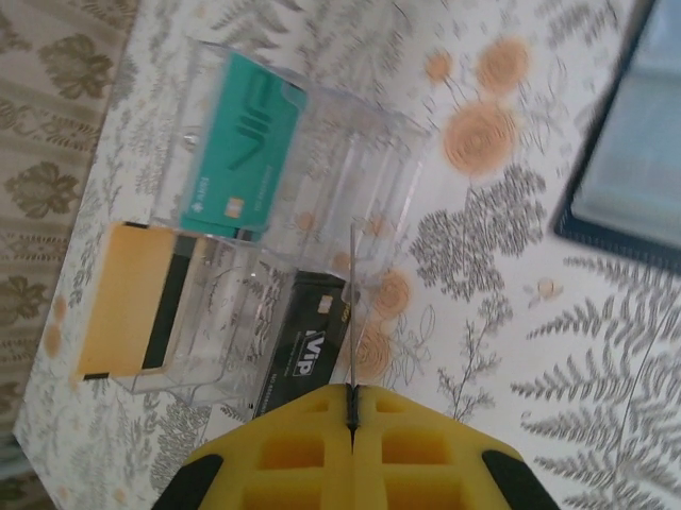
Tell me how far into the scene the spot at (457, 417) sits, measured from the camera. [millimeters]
About 234 millimeters.
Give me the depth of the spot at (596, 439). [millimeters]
About 199 millimeters.
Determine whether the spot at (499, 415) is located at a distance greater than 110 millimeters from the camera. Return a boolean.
True
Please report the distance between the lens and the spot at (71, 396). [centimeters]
About 44.9 centimeters.
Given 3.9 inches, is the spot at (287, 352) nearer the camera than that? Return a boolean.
False
